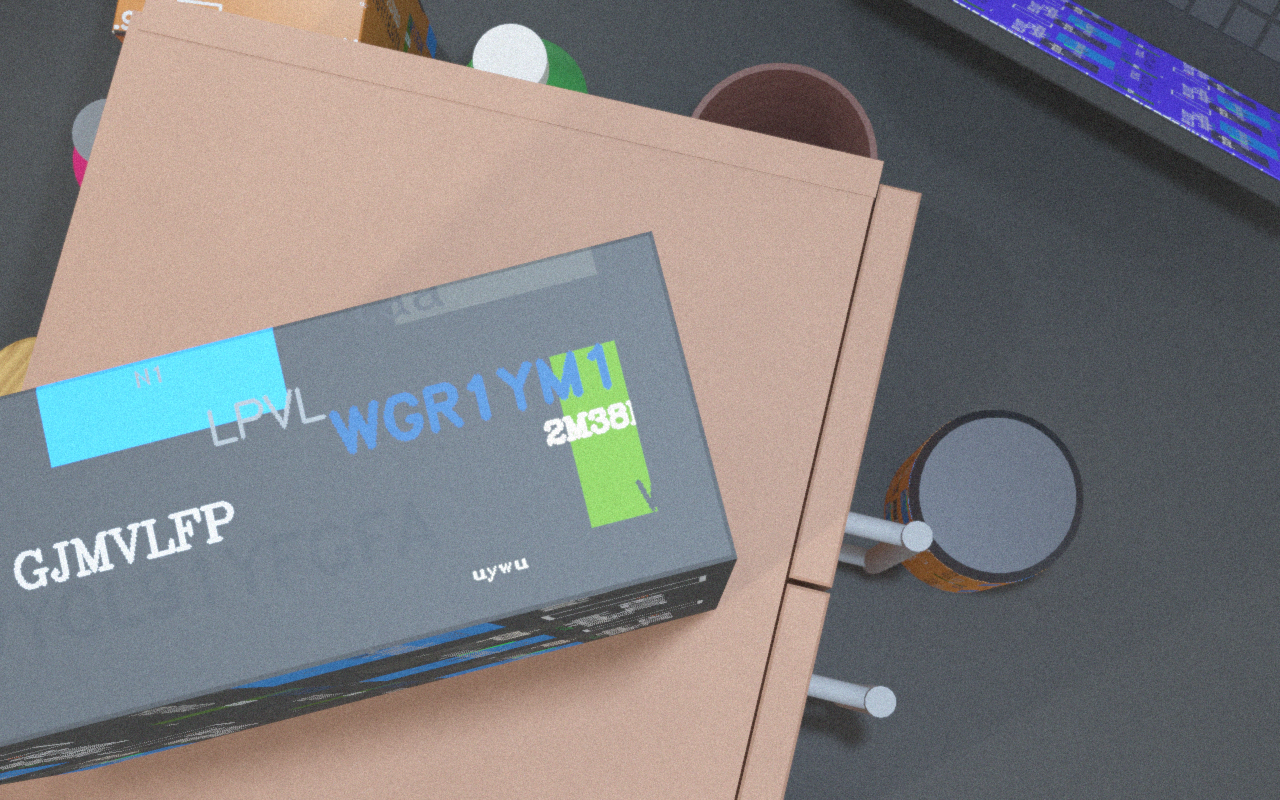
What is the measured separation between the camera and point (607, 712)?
0.57 m

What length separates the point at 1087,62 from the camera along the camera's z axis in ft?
2.41

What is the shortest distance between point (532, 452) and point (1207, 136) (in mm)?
485

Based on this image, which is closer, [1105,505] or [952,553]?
[952,553]

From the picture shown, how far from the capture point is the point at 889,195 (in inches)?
23.48

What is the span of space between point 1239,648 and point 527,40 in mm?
442

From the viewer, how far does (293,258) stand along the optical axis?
23.58 inches

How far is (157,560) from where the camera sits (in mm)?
305

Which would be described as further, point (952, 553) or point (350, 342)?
point (952, 553)

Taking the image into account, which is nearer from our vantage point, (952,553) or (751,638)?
(751,638)

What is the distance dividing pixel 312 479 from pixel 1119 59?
1.875ft

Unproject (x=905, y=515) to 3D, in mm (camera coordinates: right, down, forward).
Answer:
(115, 50, 791)

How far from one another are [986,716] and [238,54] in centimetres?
47.4

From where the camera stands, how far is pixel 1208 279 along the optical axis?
890mm

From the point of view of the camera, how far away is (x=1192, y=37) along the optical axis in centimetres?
89.6

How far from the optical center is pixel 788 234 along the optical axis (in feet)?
1.95

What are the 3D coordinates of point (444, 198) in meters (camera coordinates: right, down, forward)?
(-0.065, -0.067, 0.600)
